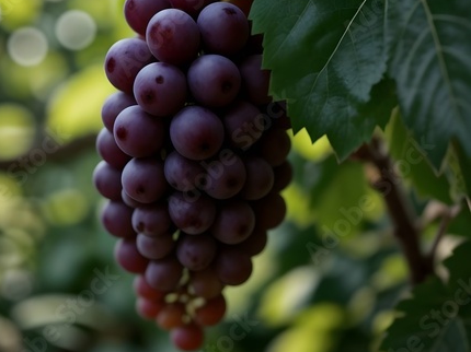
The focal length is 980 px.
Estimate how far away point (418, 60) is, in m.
0.344
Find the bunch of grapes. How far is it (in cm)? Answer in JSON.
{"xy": [192, 142], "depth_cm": 35.4}
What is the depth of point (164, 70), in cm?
36.0
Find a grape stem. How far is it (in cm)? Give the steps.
Position in the image: (398, 210)
Edge pixels: (371, 140), (424, 279)
Size in the image = sqrt((424 - 371)^2 + (279 - 140)^2) = 149 px
Real size: about 7.3 cm
Distance from the camera = focal length * real size / size in the image = 980 * 7.3 / 149 = 48.0 cm
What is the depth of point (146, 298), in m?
0.414
